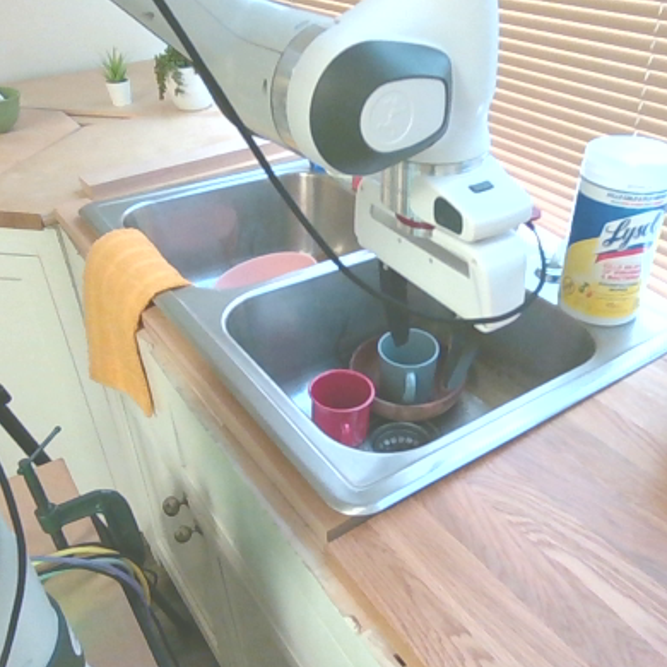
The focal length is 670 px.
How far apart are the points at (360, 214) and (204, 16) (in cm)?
23.7
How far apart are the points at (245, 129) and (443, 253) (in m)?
0.18
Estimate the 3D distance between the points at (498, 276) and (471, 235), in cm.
4.1
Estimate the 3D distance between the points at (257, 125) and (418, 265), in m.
0.18
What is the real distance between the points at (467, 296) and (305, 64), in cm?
21.7
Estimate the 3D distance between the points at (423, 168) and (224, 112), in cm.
15.8
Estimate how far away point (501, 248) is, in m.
0.50
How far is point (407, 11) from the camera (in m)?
0.42
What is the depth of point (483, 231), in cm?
48.6
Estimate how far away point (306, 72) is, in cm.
41.5
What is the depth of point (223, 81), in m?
0.48
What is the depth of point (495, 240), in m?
0.51
